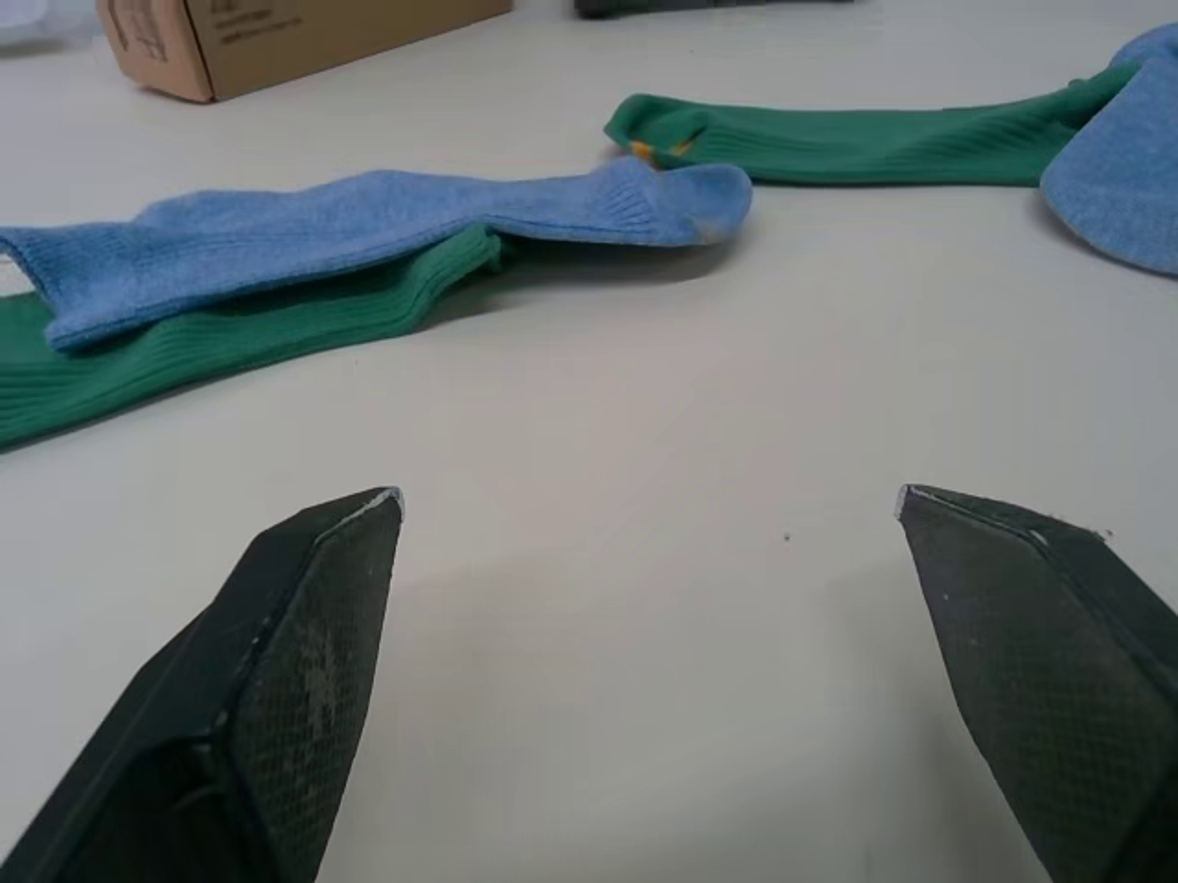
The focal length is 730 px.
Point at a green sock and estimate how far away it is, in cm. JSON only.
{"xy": [1000, 142], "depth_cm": 25.2}
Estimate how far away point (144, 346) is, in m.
0.18
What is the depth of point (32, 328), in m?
0.19
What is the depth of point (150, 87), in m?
0.43
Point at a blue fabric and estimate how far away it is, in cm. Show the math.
Position in the image: (197, 249)
Edge pixels: (37, 288), (738, 169)
Span in the image = √((738 - 37)² + (288 - 169)²) = 711 px
True span ≈ 20.1 cm
Distance from the camera = focal length × true span / span in the image = 730 × 20.1 / 711 = 20.6 cm
